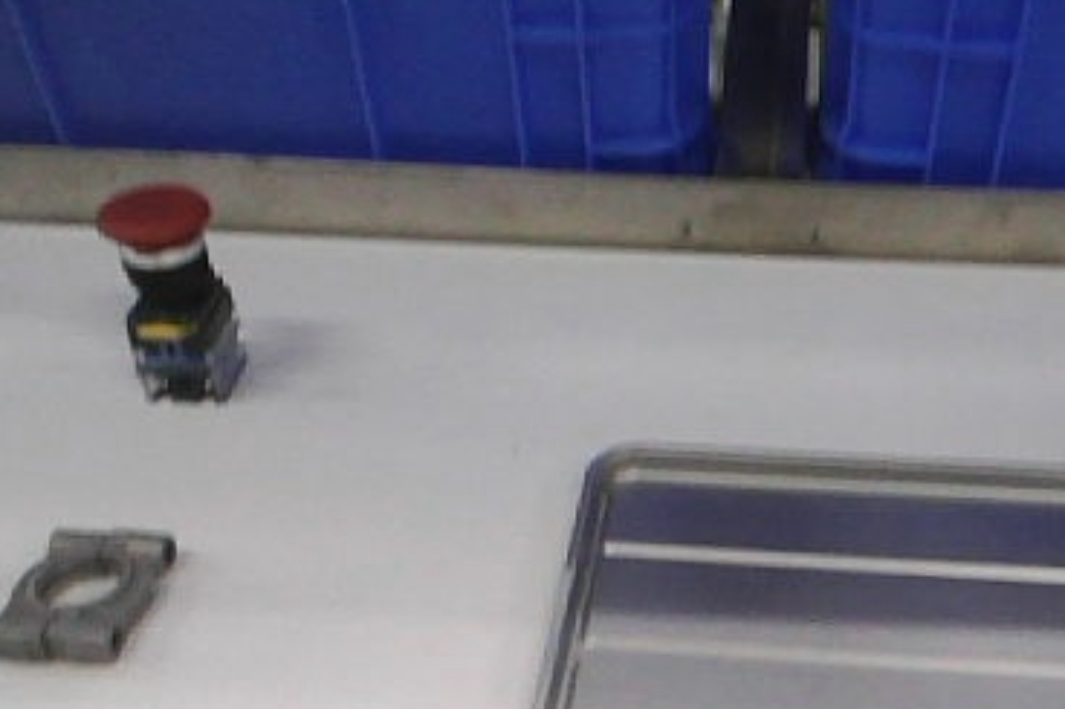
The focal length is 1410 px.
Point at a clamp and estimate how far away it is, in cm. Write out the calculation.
Position in the image: (33, 632)
Opposite edges: (38, 658), (133, 530)
Size in pixels = √((133 - 38)² + (658 - 530)²) = 159 px
Physical size ≈ 5.0 cm
Depth = focal length × physical size / size in pixels = 1410 × 5.0 / 159 = 44.3 cm
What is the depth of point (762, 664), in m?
0.42
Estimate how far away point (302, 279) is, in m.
0.58
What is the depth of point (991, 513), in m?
0.48
